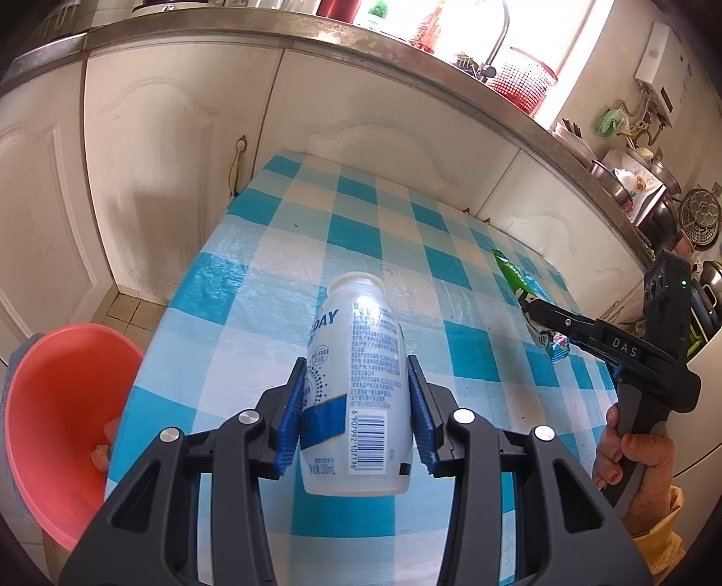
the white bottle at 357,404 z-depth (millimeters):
82
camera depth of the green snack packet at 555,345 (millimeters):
181
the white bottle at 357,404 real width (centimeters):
4
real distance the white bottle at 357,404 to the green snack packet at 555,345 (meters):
0.19
